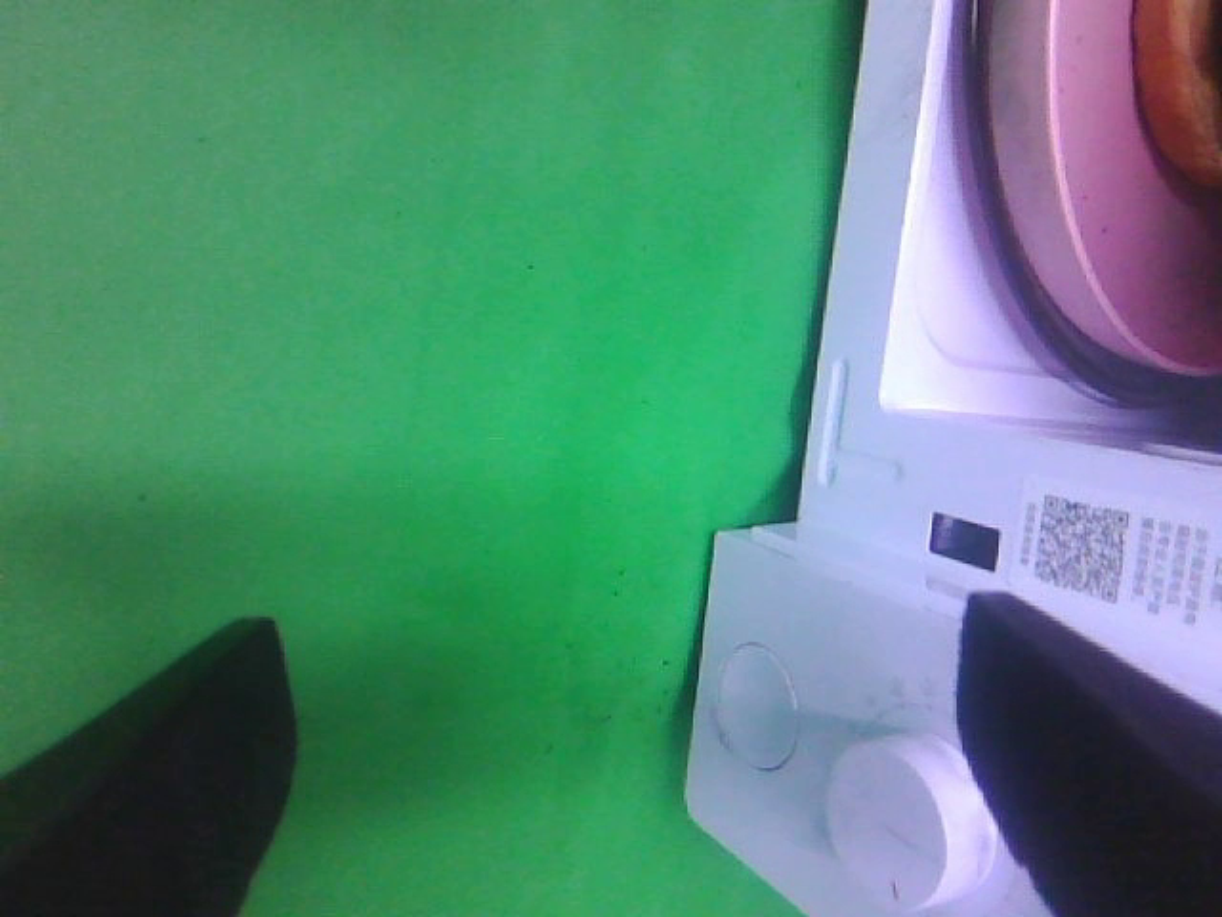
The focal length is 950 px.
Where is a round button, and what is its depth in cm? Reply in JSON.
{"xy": [755, 703], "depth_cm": 28.2}
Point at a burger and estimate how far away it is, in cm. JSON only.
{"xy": [1184, 75], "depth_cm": 28.9}
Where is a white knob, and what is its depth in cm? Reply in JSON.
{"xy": [915, 812], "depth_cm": 21.3}
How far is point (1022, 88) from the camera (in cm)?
26.3
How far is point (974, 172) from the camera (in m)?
0.293
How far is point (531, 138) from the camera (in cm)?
27.0
